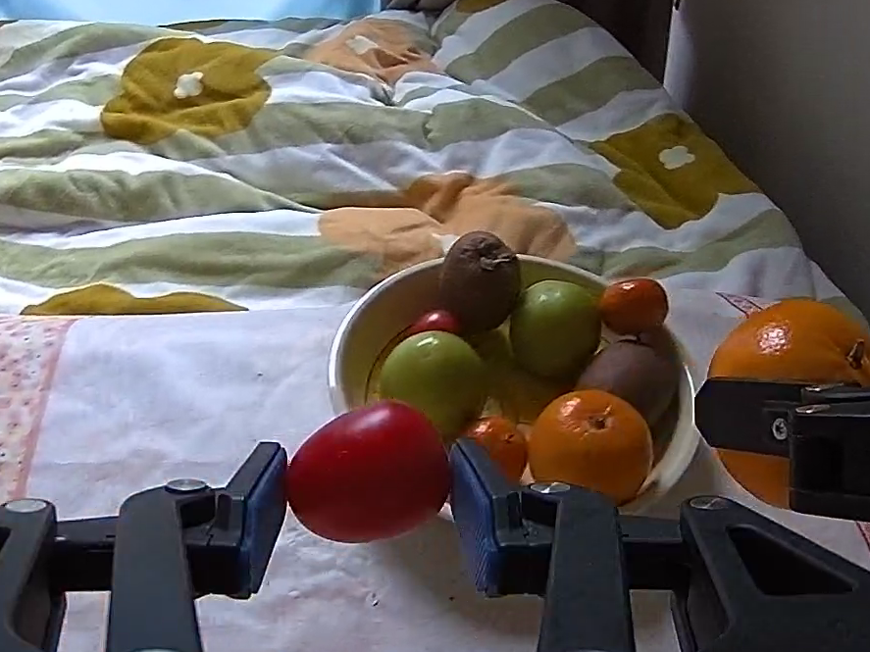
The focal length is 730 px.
What horizontal direction, left or right, takes the large orange at [590, 437] to the red tomato at [373, 473] in this picture?
left

Is the red tomato at [373, 473] too wide for gripper fingers that max out at 2 cm? True or false?
true

Is the large orange at [590, 437] closer to the camera or farther from it than the red tomato at [373, 473]?
farther

